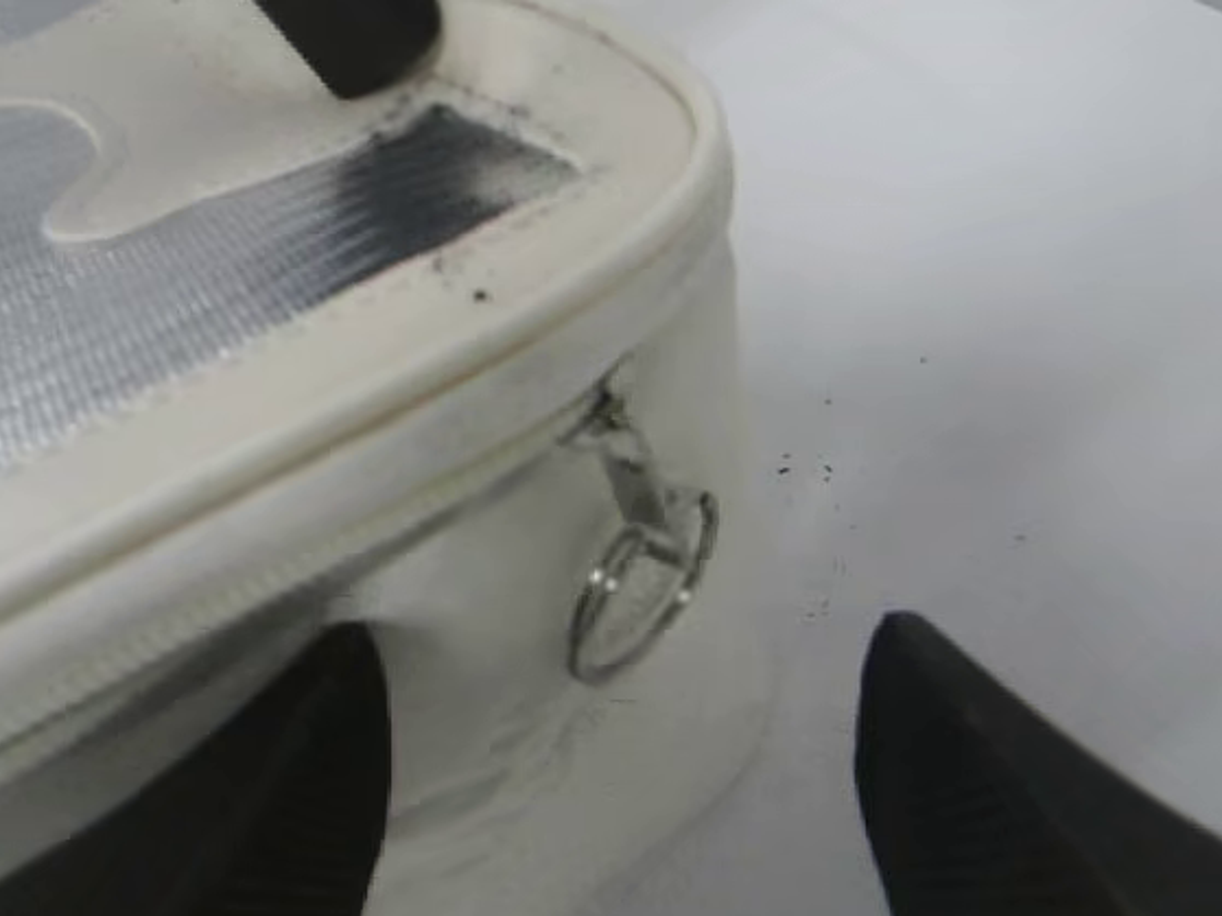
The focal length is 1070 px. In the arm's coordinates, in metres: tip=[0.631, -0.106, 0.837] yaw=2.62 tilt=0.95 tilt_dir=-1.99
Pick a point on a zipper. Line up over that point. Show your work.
Zipper: at (261, 593)
Where the gripper would land: (697, 884)
Error right in the picture ~ -0.031 m
Error up in the picture ~ 0.004 m
Picture right, in the arm's axes = (cos(yaw), sin(yaw)) = (cos(2.62), sin(2.62)) = (-0.867, 0.498)
Picture up, in the arm's axes = (-sin(yaw), cos(yaw)) = (-0.498, -0.867)
Move = error right * picture right + error up * picture up = -0.031 * (-0.867, 0.498) + 0.004 * (-0.498, -0.867) = (0.025, -0.019) m
Goal = tip + move = (0.631, -0.106) + (0.025, -0.019) = (0.656, -0.125) m
Length of the move = sqrt(0.025**2 + (-0.019)**2) = 0.031 m
Lined up to begin with (within 0.02 m)? 0.031 >= 0.02, so no
